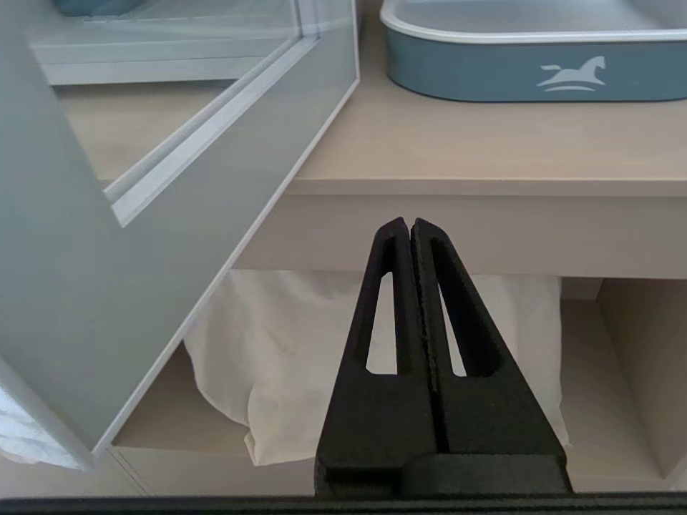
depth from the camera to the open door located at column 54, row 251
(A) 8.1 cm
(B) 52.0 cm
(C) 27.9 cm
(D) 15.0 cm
D
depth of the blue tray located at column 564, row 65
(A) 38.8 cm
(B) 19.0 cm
A
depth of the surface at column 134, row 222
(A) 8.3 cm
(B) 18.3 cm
B
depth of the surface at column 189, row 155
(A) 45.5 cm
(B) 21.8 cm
B
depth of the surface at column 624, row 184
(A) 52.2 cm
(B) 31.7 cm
B
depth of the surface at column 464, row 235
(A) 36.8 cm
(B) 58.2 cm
A
